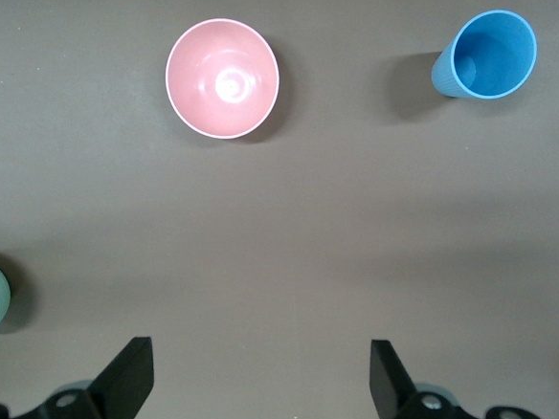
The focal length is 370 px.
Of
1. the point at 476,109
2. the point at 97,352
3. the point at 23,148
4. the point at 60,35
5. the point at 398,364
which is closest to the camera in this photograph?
the point at 398,364

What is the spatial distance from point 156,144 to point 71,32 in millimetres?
182

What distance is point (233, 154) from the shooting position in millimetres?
506

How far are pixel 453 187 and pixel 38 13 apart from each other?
59.6 cm

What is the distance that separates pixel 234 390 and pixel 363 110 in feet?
1.501

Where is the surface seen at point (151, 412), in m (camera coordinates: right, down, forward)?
(-0.206, 0.328, 0.594)

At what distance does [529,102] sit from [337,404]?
503 millimetres

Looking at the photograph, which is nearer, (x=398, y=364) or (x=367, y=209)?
(x=398, y=364)

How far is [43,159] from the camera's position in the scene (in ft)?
1.745

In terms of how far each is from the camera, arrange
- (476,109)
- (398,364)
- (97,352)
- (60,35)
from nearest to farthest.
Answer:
1. (398,364)
2. (476,109)
3. (60,35)
4. (97,352)

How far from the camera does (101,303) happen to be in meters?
0.565

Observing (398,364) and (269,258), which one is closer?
(398,364)

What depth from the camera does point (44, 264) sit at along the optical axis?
56.2 centimetres

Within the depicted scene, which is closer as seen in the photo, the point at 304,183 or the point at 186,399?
the point at 304,183

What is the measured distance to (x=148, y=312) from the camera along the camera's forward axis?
560 mm

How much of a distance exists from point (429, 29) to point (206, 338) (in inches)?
20.66

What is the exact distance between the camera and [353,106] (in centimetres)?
48.1

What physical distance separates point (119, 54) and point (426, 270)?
51.0 centimetres

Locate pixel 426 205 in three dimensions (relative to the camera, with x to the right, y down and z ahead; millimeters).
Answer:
(199, -6, 495)

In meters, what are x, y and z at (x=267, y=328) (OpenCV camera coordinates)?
(-0.018, 0.177, 0.548)

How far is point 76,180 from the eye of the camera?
1.749ft

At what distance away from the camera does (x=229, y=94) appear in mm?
482

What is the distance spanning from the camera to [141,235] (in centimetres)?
53.9
